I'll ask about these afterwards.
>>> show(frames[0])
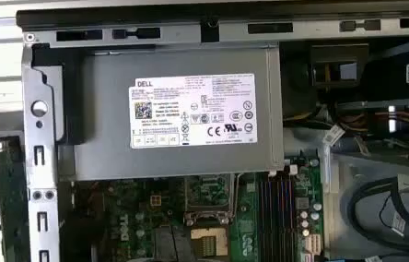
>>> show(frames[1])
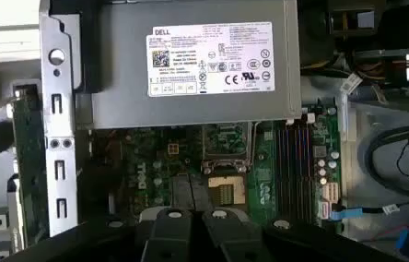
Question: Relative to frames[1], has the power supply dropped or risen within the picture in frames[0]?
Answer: Dropped

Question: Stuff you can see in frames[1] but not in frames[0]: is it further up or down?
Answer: Down

